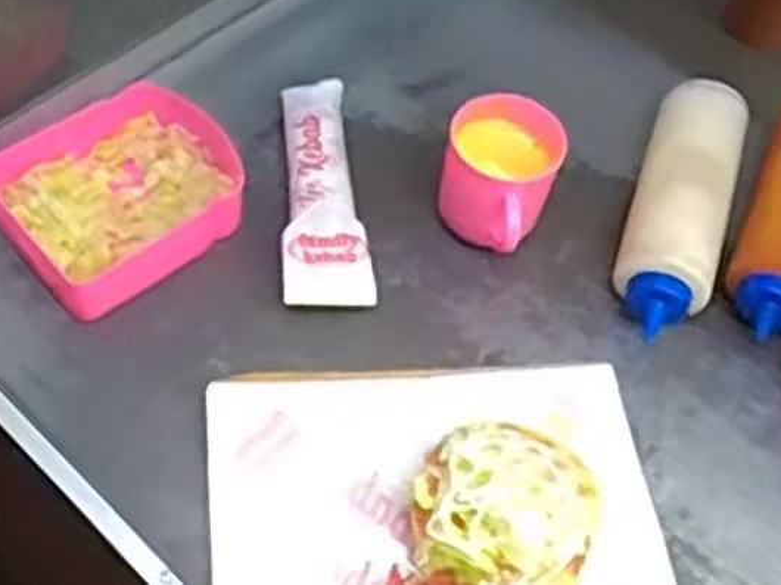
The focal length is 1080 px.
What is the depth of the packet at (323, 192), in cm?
73.8
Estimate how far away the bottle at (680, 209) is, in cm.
73.3
